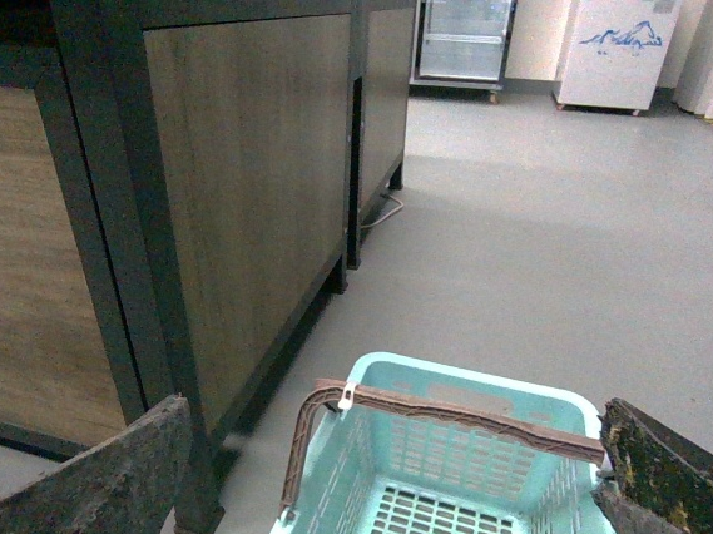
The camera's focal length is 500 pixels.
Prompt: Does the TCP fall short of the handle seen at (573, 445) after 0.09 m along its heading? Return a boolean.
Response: True

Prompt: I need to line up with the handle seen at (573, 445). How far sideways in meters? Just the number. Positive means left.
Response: -0.160

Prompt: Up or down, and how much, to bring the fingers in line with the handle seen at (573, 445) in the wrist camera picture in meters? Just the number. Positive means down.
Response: 0.203

